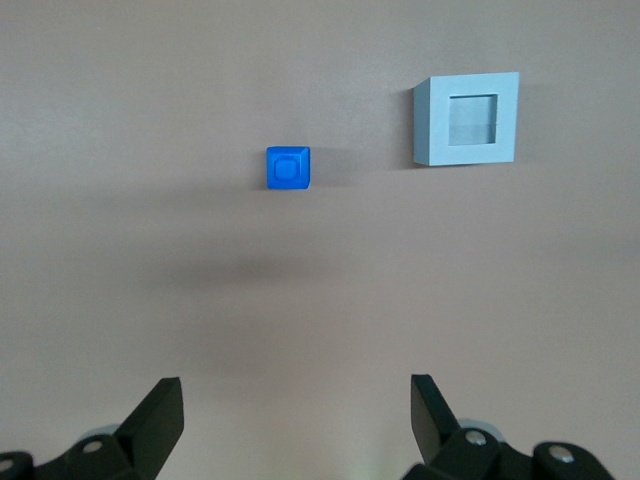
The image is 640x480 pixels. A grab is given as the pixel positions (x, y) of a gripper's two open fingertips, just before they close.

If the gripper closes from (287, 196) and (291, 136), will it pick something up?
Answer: Yes

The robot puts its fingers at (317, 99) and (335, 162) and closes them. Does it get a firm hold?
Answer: No

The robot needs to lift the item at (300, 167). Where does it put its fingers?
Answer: [[259, 167], [319, 166]]

